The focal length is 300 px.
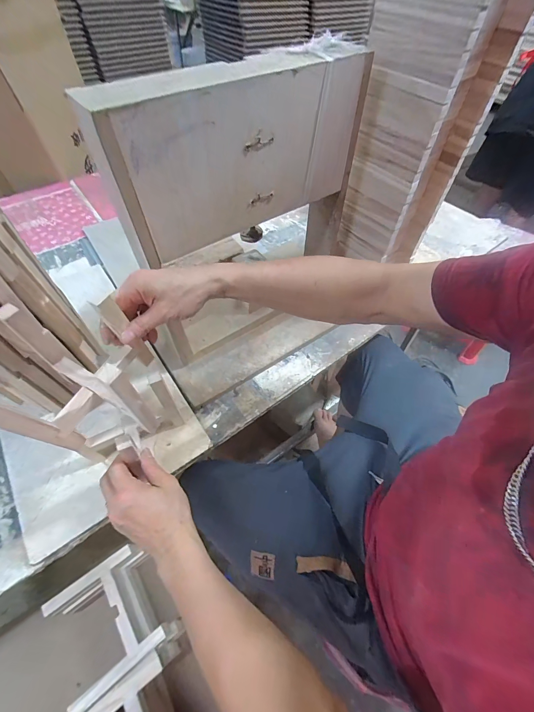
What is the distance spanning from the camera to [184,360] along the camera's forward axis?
602 millimetres

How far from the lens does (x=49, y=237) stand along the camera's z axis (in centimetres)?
84.4

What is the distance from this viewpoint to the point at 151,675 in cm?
42.8

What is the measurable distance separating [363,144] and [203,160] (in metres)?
0.324

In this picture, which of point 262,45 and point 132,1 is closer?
point 132,1

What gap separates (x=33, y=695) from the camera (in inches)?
18.72

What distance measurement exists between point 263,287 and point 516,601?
347 mm

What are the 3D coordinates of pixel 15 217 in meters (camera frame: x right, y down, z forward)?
(-0.726, -0.400, 0.863)

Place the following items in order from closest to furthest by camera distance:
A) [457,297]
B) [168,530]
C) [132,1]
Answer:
[457,297] → [168,530] → [132,1]

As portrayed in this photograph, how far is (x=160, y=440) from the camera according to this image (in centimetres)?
52.1

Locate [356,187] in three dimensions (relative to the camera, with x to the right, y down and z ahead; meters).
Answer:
(0.174, -0.329, 0.583)

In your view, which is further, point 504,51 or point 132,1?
point 132,1

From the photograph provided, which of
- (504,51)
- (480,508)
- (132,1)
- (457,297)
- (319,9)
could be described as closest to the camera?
(480,508)

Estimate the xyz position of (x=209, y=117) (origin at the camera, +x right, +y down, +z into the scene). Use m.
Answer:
(-0.064, -0.267, 0.334)

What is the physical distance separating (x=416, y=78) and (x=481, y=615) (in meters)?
0.588

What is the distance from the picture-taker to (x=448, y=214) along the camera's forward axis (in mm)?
909

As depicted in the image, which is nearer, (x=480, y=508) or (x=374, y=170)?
(x=480, y=508)

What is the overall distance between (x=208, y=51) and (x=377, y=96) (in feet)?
6.458

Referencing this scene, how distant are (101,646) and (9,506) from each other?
321mm

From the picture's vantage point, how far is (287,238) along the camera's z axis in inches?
34.05

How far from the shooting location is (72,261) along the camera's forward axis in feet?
2.611

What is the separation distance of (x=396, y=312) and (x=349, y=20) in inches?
81.71

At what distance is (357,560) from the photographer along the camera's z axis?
0.428 meters
